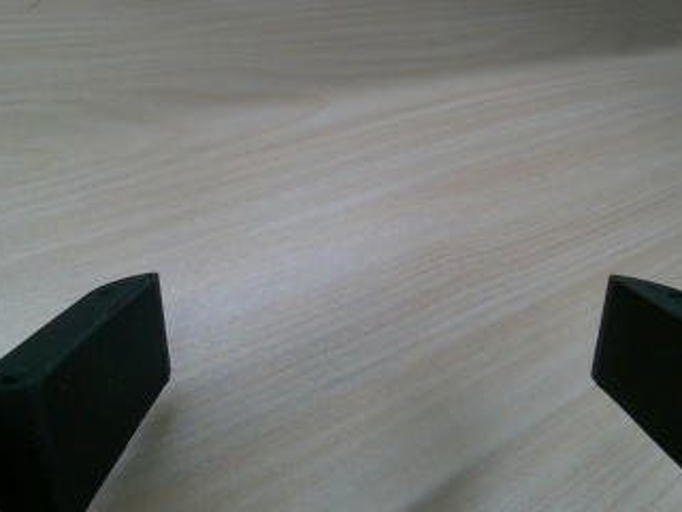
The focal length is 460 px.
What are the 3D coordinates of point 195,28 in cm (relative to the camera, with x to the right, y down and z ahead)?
(-7.5, -11.6, 23.5)

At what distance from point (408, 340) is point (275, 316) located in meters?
0.044

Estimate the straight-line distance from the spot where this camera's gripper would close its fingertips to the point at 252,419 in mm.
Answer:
50

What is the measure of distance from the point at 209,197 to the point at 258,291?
4.4 cm

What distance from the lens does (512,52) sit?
0.306 meters

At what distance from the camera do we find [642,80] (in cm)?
32.7

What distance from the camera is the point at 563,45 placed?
1.092 ft

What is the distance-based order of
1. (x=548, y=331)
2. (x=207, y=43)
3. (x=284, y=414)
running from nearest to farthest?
(x=284, y=414), (x=548, y=331), (x=207, y=43)

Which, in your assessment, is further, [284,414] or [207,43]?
[207,43]

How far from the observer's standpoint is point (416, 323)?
0.156 metres

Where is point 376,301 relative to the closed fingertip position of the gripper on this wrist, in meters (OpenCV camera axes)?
(0.003, 0.008, 0.043)

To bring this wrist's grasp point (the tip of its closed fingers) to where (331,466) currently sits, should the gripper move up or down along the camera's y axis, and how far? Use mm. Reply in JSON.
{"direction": "down", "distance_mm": 48}

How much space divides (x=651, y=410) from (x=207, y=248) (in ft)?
0.415

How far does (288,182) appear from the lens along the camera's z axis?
0.596 ft

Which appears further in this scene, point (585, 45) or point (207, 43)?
point (585, 45)

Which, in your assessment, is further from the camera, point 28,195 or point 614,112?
point 614,112

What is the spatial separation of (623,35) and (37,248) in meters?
0.438

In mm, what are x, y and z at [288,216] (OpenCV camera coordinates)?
(-19, -14, 171)

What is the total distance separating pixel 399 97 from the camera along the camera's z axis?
0.786 ft

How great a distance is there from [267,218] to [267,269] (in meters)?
0.023

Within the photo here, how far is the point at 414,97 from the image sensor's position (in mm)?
243

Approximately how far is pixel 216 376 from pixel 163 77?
14.2cm

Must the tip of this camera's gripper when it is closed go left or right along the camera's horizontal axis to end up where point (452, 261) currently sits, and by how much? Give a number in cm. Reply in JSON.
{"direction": "right", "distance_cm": 3.3}

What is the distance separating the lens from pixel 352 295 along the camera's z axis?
15.6 centimetres

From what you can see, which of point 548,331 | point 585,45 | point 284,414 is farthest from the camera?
point 585,45

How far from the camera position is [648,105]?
0.303 meters

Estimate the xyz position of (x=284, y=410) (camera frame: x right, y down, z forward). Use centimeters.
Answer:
(-1.6, 4.3, 12.8)
